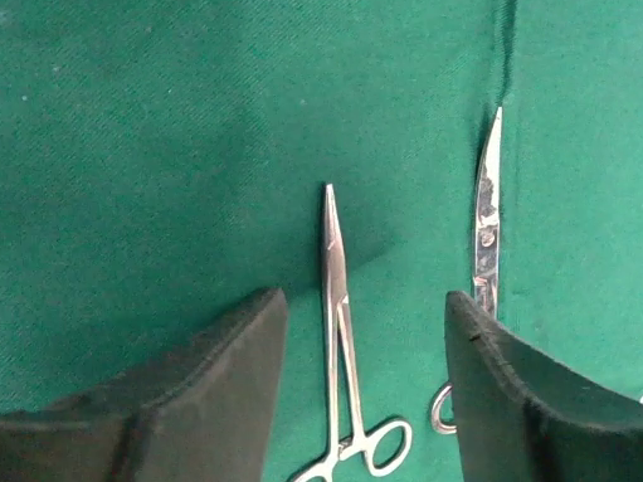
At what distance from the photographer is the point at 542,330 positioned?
234 mm

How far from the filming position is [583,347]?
0.262 m

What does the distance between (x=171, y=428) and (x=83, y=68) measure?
0.069 meters

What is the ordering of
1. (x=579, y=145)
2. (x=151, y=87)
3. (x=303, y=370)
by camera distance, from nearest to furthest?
(x=151, y=87)
(x=303, y=370)
(x=579, y=145)

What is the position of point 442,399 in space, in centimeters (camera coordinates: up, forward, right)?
(-6.3, 21.3, 4.8)

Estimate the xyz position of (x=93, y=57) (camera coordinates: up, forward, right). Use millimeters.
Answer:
(35, 107, -42)

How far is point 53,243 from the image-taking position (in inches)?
4.60

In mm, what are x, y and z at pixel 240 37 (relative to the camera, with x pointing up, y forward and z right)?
(44, 118, -17)

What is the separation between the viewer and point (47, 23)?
10.1cm

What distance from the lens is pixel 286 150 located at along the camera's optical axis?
135mm

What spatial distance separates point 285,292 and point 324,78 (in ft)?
0.191

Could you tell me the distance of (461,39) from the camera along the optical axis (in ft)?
0.483

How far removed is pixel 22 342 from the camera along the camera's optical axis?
122mm

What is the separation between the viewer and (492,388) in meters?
0.087

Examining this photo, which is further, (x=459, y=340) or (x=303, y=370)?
(x=303, y=370)

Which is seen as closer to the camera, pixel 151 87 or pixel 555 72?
pixel 151 87

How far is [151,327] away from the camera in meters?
0.136

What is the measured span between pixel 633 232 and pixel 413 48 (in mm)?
168

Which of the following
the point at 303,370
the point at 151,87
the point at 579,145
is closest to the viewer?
the point at 151,87

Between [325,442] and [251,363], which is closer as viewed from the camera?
[251,363]
